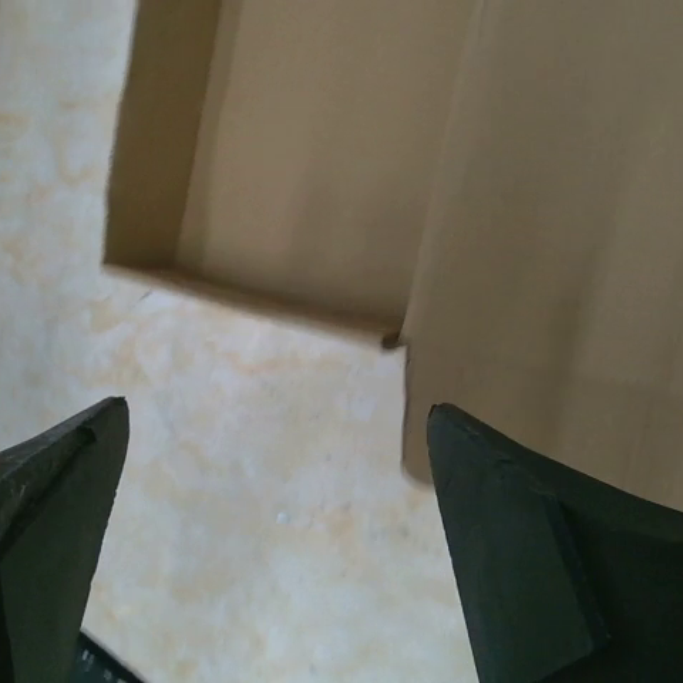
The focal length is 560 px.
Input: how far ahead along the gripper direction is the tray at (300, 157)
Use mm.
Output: 212 millimetres
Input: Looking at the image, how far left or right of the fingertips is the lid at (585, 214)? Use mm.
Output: Right by 115 millimetres
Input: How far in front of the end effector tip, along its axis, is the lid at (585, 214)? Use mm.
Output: 88 millimetres
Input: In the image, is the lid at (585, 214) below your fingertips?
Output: No
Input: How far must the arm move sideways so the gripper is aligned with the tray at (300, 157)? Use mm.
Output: Right by 13 millimetres
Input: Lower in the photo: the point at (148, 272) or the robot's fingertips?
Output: The robot's fingertips
